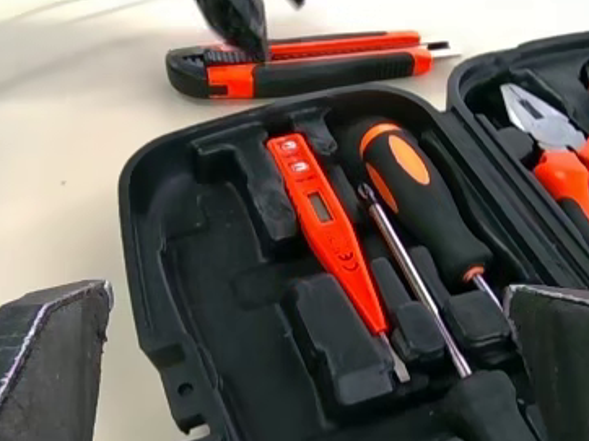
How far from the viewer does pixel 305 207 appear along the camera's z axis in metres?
0.26

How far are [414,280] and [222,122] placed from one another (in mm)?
110

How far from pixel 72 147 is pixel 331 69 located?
0.451 feet

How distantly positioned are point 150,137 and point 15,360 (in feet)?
0.89

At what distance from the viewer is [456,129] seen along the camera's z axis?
284mm

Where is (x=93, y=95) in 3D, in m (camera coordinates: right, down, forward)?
(-0.107, -0.067, 0.351)

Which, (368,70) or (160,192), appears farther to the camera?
(368,70)

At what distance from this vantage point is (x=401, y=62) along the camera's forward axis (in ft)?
1.15

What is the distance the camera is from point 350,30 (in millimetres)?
388

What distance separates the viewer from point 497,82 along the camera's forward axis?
0.32m

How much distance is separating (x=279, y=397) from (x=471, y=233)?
96 millimetres

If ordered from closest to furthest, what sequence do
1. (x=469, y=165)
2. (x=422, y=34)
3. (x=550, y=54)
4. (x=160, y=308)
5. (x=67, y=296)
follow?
(x=67, y=296) < (x=160, y=308) < (x=469, y=165) < (x=550, y=54) < (x=422, y=34)

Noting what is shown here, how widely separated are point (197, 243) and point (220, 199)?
2.5cm

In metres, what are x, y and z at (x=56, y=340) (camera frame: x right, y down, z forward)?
(-0.029, 0.014, 0.076)

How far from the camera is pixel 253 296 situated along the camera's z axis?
250mm

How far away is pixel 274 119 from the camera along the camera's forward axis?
0.959 feet

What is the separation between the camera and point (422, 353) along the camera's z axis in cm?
21.2

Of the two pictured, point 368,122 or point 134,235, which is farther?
point 368,122

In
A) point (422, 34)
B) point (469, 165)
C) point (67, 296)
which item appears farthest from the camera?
point (422, 34)

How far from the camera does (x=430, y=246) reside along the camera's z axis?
9.81 inches

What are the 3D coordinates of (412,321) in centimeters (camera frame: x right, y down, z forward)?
(4.0, 3.4, 22.0)

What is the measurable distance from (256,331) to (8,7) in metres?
0.30

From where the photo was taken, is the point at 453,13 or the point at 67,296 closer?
the point at 67,296
